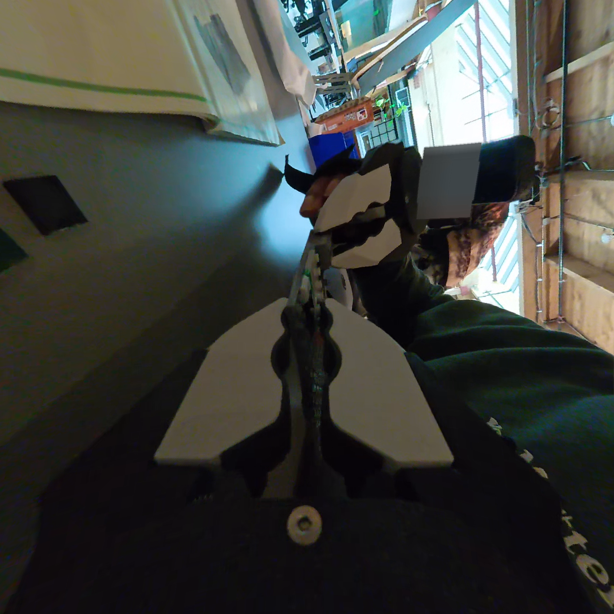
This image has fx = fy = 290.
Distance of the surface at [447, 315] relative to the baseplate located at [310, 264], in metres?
Approximately 0.329 metres
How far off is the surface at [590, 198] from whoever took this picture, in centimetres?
Approximately 380.0 centimetres
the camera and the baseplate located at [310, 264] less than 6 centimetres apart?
Nope
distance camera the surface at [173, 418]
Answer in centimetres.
Approximately 7.0 centimetres
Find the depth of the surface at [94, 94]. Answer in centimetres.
Approximately 12.0 centimetres
